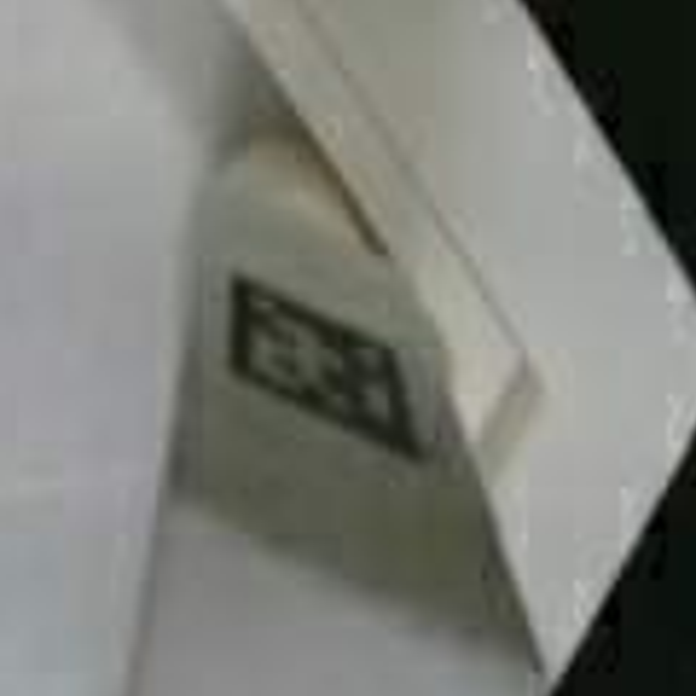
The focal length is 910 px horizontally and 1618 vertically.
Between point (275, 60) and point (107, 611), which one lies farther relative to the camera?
point (107, 611)

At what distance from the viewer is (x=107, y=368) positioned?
16.2 cm

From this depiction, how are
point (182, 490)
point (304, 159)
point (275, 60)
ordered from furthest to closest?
point (304, 159)
point (275, 60)
point (182, 490)

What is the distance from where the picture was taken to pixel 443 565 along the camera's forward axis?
81mm

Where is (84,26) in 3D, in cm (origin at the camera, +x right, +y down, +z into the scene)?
(-4.5, -3.1, 15.1)

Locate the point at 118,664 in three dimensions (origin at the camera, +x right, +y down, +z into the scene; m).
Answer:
(-0.043, 0.033, 0.171)

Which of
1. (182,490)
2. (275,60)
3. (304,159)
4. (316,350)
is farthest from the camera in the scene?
(304,159)

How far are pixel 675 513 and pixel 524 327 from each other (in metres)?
0.055

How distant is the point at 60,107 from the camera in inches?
6.02

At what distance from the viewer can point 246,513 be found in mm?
74

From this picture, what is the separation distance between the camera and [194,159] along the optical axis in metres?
0.157

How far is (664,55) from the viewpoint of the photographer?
0.539ft

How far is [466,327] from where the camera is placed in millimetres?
141

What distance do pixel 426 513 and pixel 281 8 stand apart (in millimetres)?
57

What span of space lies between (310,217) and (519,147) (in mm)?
32

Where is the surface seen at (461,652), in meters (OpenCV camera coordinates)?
(0.009, 0.013, 0.075)

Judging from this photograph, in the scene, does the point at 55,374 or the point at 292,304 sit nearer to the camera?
the point at 292,304

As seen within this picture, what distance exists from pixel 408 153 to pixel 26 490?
80 mm

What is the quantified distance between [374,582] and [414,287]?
63mm

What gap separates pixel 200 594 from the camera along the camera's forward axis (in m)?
0.071

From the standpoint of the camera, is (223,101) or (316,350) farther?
(223,101)

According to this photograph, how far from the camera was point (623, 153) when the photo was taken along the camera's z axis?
0.166 m
